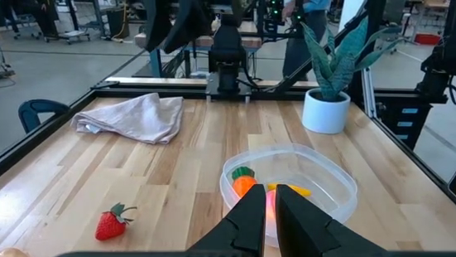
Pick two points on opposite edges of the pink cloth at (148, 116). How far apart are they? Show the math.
True span ≈ 19.2 cm
Opposite edges: (93, 108), (180, 122)
Apparent span = √((180 − 93)² + (122 − 108)²) = 88 px
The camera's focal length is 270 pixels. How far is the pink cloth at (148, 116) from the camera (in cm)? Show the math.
Distance from the camera = focal length × true span ÷ apparent span = 270 × 19.2 ÷ 88 = 58.9 cm
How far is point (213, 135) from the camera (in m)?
0.56
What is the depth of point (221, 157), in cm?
49.3
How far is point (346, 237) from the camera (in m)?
0.06
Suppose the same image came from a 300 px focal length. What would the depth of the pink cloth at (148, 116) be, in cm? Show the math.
Distance from the camera = focal length × true span ÷ apparent span = 300 × 19.2 ÷ 88 = 65.5 cm
